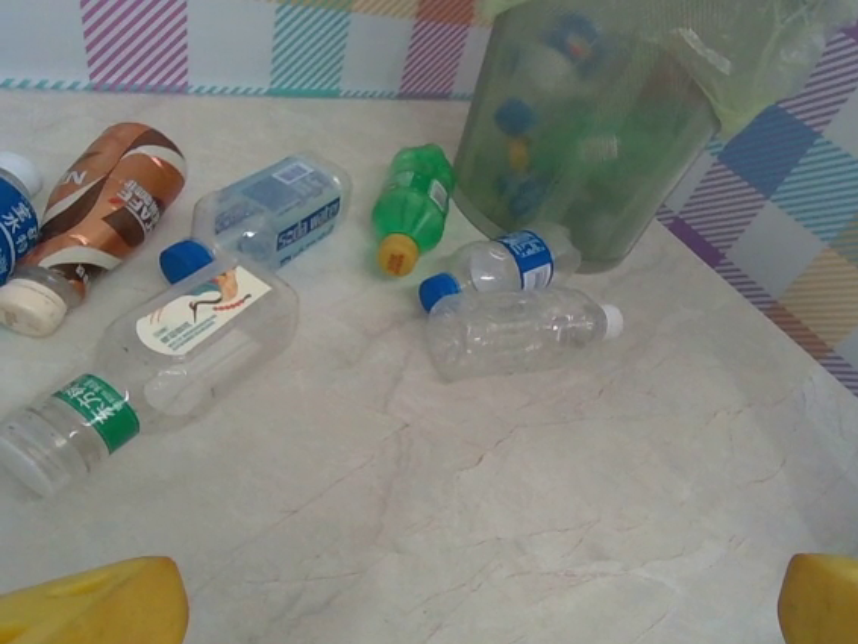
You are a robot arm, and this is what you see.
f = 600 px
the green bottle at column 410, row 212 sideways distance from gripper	left by 5.2 cm
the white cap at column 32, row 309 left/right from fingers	left by 24.7 cm
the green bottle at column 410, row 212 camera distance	47.1 cm
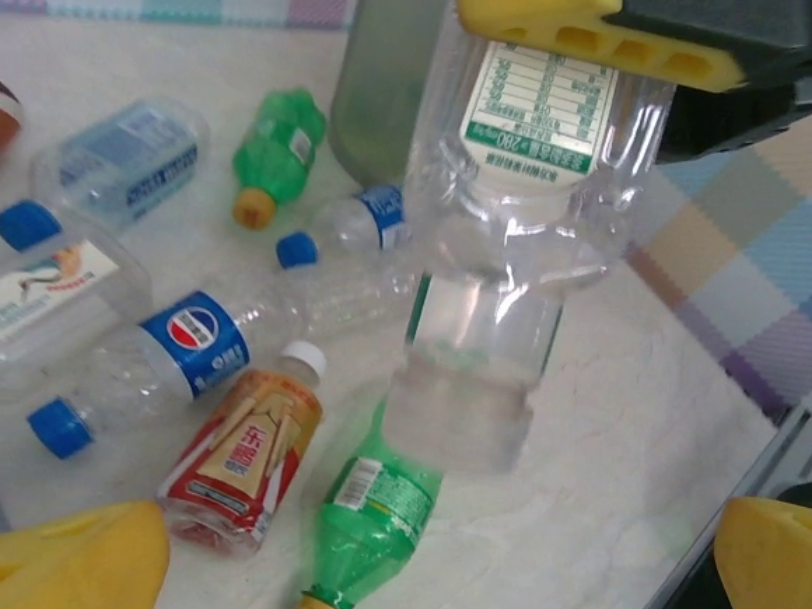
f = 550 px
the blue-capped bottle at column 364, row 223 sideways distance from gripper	left by 5.7 cm
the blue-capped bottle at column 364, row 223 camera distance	43.9 cm
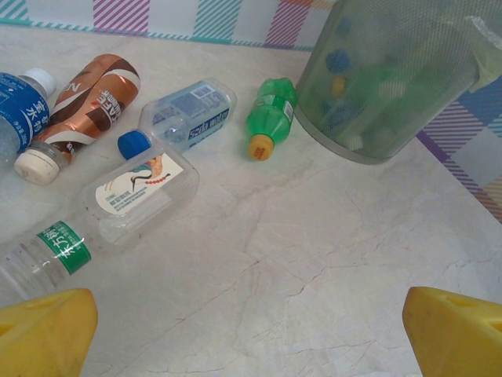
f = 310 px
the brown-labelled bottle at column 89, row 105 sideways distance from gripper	left by 15.7 cm
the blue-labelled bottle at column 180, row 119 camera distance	33.3 cm
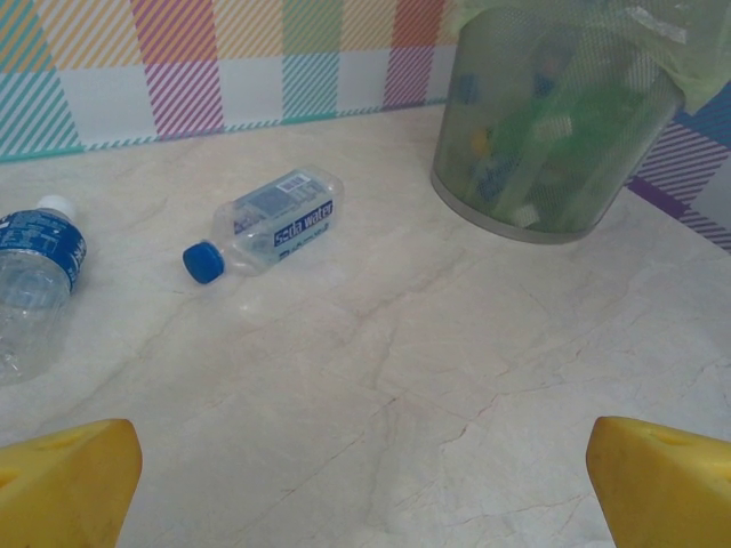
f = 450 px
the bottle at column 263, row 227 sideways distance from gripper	left by 7.9 cm
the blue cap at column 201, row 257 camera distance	35.6 cm
